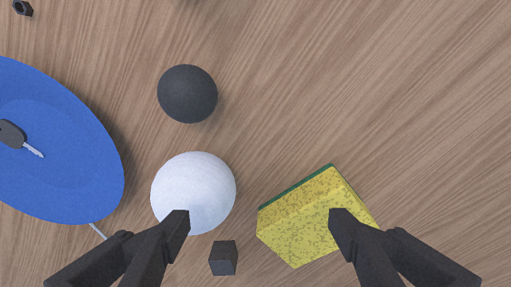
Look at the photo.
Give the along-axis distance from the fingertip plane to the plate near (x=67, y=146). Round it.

~4 inches

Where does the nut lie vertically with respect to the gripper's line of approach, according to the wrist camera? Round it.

5 inches up

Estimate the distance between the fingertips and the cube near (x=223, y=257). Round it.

~6 inches

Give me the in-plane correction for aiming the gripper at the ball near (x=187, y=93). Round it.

2 inches left, 3 inches up

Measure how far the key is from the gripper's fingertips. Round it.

~10 inches

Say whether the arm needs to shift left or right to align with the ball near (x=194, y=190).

left

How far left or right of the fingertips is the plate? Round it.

7 inches left

